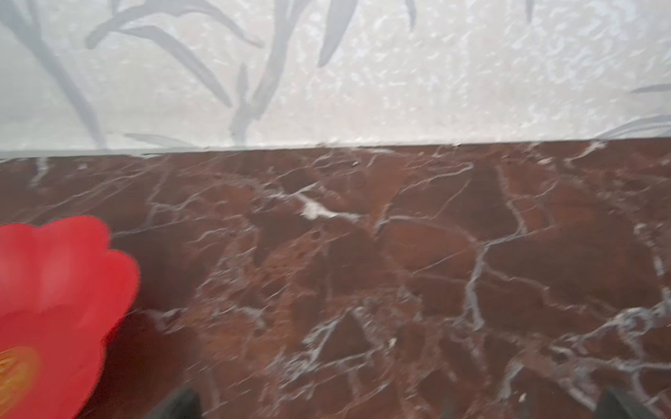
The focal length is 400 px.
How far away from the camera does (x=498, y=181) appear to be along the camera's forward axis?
0.41m

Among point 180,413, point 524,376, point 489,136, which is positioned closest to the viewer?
point 180,413

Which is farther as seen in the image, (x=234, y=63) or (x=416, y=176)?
(x=234, y=63)

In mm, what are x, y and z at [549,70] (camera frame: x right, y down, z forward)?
(245, -149, 415)

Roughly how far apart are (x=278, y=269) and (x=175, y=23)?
0.955 feet

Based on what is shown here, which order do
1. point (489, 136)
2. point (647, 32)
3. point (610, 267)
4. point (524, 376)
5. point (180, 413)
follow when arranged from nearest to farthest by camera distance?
1. point (180, 413)
2. point (524, 376)
3. point (610, 267)
4. point (647, 32)
5. point (489, 136)

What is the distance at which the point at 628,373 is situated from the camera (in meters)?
0.27

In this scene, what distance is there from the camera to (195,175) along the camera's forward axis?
513mm

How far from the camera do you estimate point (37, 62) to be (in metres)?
0.54

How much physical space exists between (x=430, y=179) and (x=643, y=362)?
0.24m

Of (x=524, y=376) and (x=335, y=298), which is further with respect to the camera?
(x=335, y=298)

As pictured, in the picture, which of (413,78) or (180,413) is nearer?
(180,413)

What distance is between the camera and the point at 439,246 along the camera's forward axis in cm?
37.6

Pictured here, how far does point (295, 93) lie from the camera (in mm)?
501

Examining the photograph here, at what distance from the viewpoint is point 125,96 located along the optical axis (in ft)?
1.82

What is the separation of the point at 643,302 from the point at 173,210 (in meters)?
0.47

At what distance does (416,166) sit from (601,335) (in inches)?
9.58

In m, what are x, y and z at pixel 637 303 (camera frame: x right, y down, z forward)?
(0.249, 0.073, 0.301)

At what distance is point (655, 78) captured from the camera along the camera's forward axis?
393mm

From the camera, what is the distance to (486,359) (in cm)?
30.1

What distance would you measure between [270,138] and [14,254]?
0.906 feet

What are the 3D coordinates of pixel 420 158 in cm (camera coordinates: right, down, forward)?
(10.3, -5.8, 46.2)

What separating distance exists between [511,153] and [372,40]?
202 millimetres
